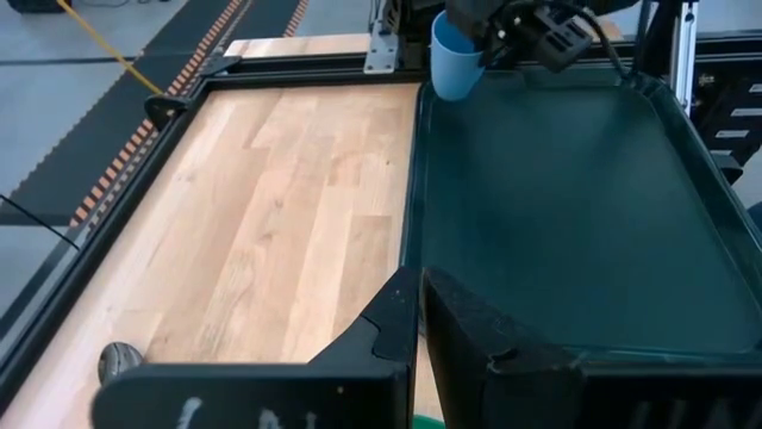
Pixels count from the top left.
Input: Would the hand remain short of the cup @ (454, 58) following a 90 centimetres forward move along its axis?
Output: no
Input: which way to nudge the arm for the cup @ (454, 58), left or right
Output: right
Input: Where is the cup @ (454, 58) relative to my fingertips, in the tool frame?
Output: right: 7.3 centimetres, then up: 7.7 centimetres, then forward: 40.7 centimetres
